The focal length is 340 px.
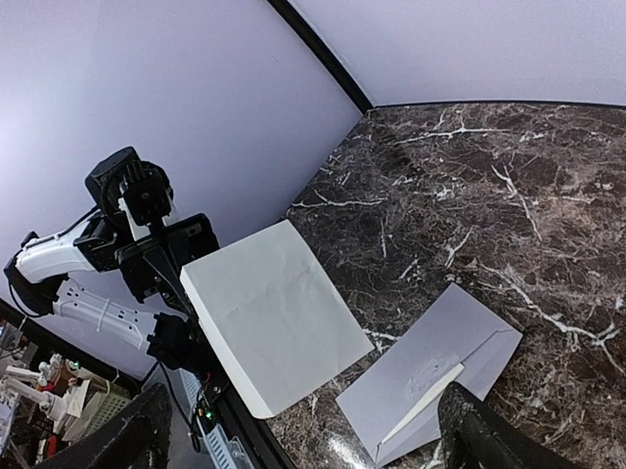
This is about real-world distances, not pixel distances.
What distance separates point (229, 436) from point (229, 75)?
0.757 meters

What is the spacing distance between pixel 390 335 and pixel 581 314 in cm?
24.4

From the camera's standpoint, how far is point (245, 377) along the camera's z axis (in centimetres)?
21.6

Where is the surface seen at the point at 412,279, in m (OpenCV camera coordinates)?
(0.153, 0.063, 0.456)

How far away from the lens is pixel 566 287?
0.293 metres

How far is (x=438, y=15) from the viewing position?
499 mm

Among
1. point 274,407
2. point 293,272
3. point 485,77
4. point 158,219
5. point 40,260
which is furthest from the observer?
point 485,77

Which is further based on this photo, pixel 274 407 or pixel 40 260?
pixel 40 260

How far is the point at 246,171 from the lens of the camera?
801 mm

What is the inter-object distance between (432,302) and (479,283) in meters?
0.067

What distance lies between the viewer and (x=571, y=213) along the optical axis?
0.333m

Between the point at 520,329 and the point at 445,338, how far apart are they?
0.092 metres

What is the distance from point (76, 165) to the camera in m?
0.602

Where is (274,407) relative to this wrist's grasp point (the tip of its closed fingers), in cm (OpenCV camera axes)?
(-2.1, 6.7, 11.6)

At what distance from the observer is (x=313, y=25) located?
760mm

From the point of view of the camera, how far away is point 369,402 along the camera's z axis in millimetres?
377

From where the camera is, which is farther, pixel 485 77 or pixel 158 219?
pixel 485 77

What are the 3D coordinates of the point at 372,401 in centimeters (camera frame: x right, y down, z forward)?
(8.5, 20.5, 37.6)

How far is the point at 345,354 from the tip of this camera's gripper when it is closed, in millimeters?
150

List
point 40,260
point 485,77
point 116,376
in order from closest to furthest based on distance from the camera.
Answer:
point 40,260
point 485,77
point 116,376

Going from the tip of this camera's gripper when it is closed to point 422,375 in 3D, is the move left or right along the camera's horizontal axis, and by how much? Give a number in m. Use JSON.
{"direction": "right", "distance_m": 0.138}

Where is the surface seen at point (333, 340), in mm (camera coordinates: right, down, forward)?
(21, 77, 238)

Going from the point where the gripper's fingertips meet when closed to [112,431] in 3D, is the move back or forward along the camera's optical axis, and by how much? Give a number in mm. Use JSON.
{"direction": "back", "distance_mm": 31}

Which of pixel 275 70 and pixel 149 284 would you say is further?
pixel 275 70

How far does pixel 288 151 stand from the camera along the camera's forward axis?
84.2 cm

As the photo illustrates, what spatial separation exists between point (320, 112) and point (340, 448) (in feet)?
2.572

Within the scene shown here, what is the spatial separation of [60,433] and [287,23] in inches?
63.45
